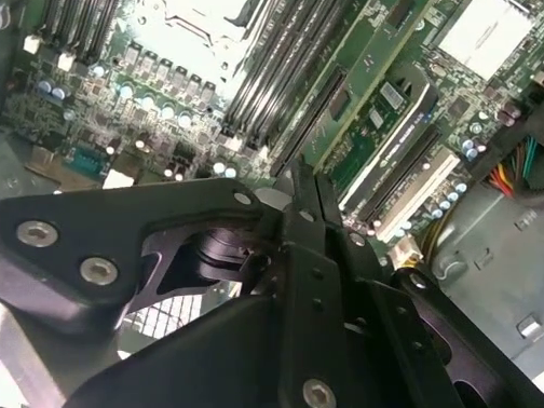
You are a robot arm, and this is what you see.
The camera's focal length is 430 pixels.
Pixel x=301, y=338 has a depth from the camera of 7.4 centimeters.
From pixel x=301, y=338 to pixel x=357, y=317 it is 3.3 centimeters.
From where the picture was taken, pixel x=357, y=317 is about 10.3 centimeters away.
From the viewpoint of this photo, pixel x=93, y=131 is 30.1 centimeters away.
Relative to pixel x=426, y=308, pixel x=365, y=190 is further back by 13.6 centimeters.
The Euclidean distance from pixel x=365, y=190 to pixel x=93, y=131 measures 19.2 centimeters.
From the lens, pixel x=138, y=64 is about 27.5 centimeters away.
